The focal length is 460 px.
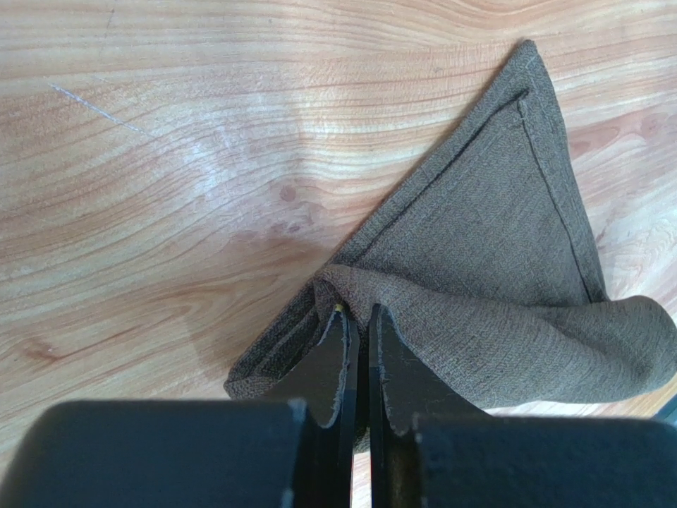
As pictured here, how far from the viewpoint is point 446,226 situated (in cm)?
18.4

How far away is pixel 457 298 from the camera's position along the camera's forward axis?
0.18 metres

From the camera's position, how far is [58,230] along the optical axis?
117 mm

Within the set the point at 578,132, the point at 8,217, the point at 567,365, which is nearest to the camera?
the point at 8,217

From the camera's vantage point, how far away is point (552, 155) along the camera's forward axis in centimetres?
20.6

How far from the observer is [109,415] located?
0.111ft

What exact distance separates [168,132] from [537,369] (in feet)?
0.52

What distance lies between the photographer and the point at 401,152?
0.16 m

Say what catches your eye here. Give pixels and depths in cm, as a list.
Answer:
- napkin [504, 233]: 20.4 cm

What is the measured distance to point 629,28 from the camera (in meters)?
0.22

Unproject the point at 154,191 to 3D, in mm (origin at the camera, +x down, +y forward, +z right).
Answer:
(-17, 126, -49)

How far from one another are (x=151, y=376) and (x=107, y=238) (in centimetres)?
4.4

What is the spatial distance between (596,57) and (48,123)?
0.22m

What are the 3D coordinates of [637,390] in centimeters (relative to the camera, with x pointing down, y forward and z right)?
(7.1, 22.8, 15.7)

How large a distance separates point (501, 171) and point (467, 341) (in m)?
0.08

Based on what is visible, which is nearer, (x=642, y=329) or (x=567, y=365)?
(x=567, y=365)

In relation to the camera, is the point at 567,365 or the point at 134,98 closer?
the point at 134,98

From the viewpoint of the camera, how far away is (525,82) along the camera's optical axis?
0.19 m
